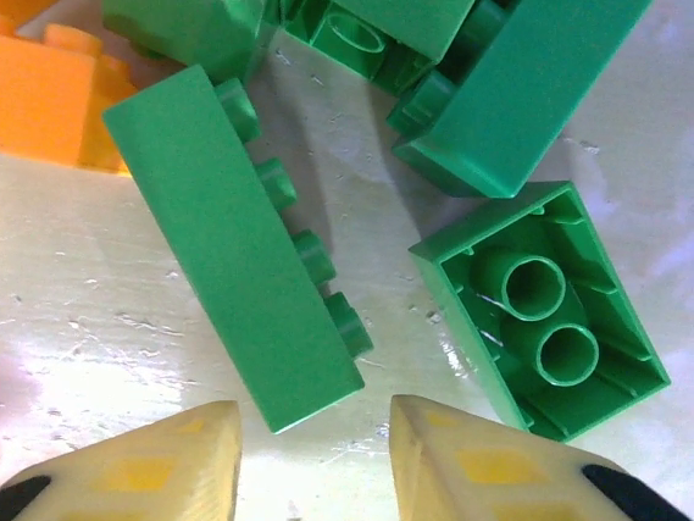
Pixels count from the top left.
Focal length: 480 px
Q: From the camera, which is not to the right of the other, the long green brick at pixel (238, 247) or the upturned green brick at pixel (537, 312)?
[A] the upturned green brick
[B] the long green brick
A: B
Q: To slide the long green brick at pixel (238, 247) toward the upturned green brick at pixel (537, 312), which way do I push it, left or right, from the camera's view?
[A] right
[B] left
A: A
